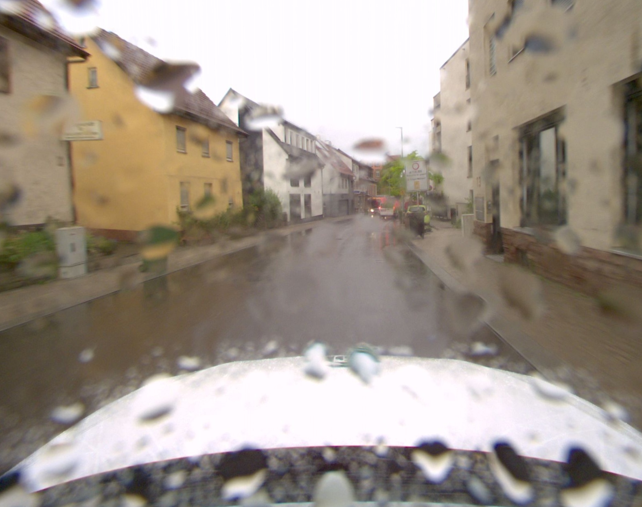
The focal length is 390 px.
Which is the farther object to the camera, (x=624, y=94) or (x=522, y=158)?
(x=522, y=158)

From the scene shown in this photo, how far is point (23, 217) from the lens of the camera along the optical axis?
948 cm

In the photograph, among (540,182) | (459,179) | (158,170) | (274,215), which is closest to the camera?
(540,182)

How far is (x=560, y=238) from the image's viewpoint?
676 centimetres

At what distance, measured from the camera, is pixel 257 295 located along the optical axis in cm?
705

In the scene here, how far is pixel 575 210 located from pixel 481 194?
16.3 ft

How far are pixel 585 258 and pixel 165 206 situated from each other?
14982 mm

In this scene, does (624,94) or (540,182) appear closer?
(624,94)

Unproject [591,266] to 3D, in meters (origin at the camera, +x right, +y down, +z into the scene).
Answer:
(4.15, 0.18, 5.94)

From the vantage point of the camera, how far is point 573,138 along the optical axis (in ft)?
19.9

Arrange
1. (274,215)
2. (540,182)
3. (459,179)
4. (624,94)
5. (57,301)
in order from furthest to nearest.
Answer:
(459,179), (274,215), (540,182), (57,301), (624,94)

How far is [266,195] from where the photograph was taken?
91.8ft

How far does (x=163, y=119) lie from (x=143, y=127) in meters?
0.89

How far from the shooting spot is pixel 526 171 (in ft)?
28.8

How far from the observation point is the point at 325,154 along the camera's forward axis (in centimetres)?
4983

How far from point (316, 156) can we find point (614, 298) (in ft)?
124

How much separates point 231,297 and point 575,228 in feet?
19.2

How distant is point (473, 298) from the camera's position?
6332mm

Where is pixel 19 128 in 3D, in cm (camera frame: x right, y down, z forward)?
(-703, -292, 927)

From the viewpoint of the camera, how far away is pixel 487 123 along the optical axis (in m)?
10.2

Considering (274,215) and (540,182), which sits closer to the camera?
(540,182)

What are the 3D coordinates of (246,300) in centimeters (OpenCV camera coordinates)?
(-122, 73, 673)

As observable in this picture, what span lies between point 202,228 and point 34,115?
27.3 ft
